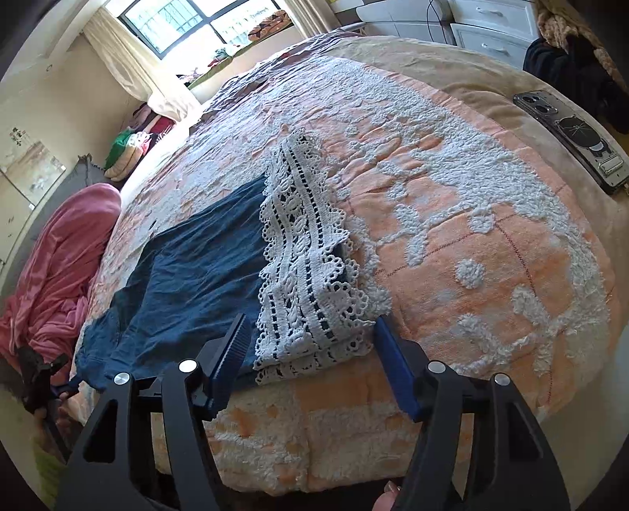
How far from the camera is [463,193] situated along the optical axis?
134 mm

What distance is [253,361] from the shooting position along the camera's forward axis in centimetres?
13.5

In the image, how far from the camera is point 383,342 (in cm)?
9.6

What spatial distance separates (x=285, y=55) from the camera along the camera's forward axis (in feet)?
2.648

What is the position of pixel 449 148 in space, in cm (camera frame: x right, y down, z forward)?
(11.4, -9.2, 16.1)

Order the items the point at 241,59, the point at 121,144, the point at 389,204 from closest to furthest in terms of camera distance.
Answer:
1. the point at 389,204
2. the point at 121,144
3. the point at 241,59

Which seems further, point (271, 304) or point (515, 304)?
point (271, 304)

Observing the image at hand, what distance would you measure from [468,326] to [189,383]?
4.84 inches

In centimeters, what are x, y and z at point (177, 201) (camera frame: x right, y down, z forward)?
(-26.4, -11.4, 41.2)

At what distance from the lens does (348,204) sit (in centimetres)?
18.3

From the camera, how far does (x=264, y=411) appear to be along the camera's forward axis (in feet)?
0.412

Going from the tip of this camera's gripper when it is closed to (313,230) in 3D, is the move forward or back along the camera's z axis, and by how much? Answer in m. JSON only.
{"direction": "forward", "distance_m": 0.026}

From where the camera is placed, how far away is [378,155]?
19.9 cm

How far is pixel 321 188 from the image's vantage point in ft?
0.560

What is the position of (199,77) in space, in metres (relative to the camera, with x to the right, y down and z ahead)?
(-1.320, -2.112, 1.984)

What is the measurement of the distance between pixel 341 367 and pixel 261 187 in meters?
0.182

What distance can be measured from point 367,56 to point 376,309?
517 millimetres

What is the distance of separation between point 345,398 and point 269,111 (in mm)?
489

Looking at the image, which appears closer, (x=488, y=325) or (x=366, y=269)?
(x=488, y=325)

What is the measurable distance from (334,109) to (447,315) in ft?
0.953

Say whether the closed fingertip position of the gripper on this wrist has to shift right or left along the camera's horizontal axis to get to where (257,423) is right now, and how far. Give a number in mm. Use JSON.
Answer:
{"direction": "left", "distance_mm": 36}

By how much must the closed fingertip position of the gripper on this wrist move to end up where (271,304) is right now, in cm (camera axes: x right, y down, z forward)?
(-2.6, -0.9, 1.6)

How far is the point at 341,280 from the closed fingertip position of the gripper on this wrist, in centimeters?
3.0

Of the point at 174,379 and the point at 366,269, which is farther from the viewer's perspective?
the point at 366,269

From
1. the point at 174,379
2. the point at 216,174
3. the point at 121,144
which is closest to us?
the point at 174,379

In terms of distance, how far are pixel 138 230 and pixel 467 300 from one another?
666mm

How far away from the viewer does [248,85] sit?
0.683m
